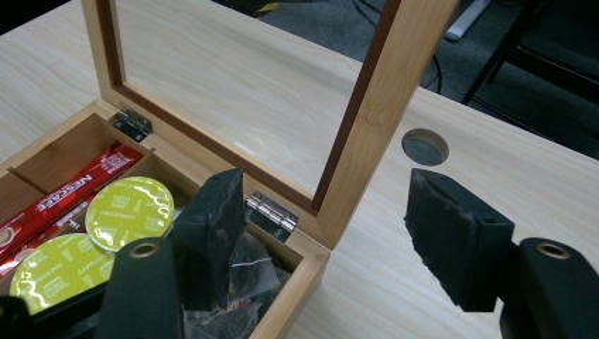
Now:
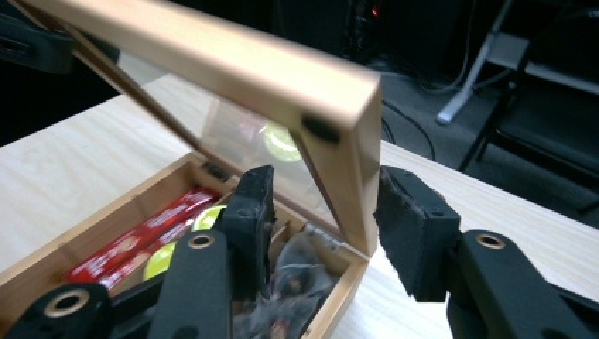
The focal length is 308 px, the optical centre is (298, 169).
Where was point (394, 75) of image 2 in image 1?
out of view
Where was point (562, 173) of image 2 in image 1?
[589, 95]
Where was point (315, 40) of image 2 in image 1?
out of view
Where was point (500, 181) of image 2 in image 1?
[512, 105]
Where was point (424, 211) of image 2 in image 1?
on the gripper
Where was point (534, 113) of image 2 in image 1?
[566, 21]
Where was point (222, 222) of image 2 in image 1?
on the gripper
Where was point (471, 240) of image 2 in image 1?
on the gripper
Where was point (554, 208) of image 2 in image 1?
[568, 133]
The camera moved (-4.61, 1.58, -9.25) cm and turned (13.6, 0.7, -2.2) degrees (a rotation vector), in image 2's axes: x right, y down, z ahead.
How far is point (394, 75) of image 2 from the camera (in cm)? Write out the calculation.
Match in image 1: out of view, so can't triangulate
Depth by eye ≈ 204.4 cm
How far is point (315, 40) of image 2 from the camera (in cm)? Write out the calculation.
Match in image 1: out of view, so can't triangulate
Depth by eye ≈ 170.4 cm
